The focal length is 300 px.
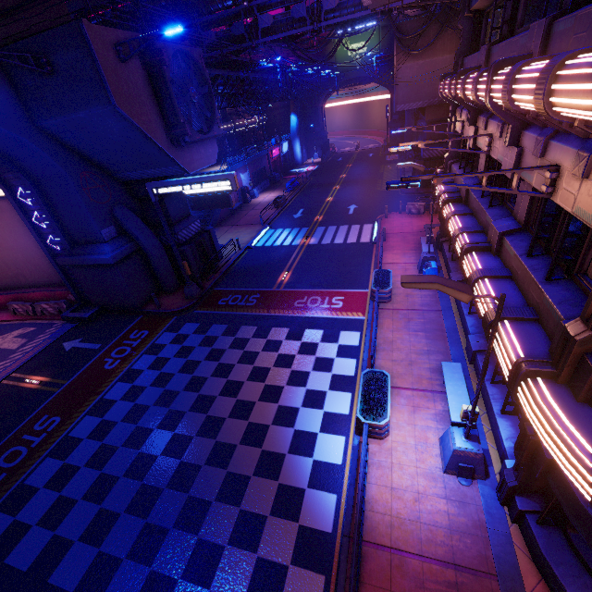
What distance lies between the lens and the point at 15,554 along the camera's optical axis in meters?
8.70

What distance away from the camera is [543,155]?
20.8ft

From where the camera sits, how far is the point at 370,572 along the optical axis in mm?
7020

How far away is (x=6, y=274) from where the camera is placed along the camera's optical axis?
2175 centimetres

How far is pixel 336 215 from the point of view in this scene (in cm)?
2933

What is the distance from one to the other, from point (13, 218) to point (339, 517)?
24665 mm

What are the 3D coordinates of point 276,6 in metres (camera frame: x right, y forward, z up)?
(-1.49, 22.25, 21.73)

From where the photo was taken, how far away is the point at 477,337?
1156cm

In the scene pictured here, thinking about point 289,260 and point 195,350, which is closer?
point 195,350

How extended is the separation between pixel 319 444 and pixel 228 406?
4.03 m

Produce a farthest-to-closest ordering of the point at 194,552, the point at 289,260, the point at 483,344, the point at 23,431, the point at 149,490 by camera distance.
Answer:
1. the point at 289,260
2. the point at 23,431
3. the point at 483,344
4. the point at 149,490
5. the point at 194,552

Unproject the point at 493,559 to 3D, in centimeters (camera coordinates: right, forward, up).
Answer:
(458, 687, -611)

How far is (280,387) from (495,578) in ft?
26.5

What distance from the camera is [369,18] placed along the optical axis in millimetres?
21391

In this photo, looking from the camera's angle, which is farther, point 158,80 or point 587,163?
point 158,80

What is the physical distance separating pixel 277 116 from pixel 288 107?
8.52 ft

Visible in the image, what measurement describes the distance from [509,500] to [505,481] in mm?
663

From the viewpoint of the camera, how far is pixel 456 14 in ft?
72.3

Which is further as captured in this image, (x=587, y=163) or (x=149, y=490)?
(x=149, y=490)

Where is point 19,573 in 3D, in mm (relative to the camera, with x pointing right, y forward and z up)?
(-7732, 8289, -7758)

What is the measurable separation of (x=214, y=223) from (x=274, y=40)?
1657 cm

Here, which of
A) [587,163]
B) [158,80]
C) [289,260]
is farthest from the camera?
[289,260]

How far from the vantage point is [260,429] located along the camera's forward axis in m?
10.8
